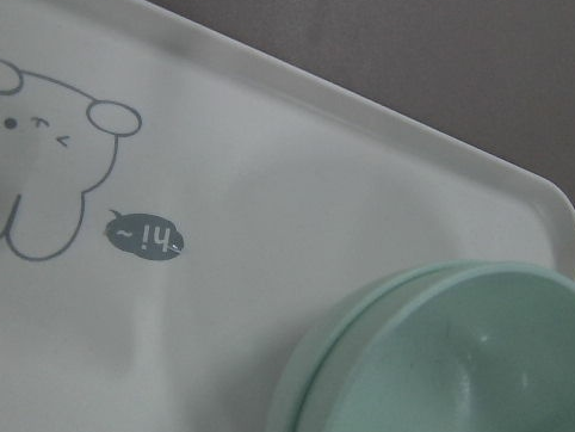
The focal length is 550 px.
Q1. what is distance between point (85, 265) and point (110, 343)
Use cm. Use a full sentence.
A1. distance from point (85, 265) to point (110, 343) is roughly 2.9 centimeters

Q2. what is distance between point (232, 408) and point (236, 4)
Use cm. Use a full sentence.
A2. distance from point (232, 408) to point (236, 4) is roughly 15.9 centimeters

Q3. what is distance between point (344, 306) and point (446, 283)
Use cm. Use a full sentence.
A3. distance from point (344, 306) to point (446, 283) is roughly 4.8 centimeters

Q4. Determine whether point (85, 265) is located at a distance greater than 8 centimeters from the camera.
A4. Yes

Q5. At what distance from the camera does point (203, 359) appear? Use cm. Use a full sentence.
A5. The distance between the lens and point (203, 359) is 21.1 centimeters.

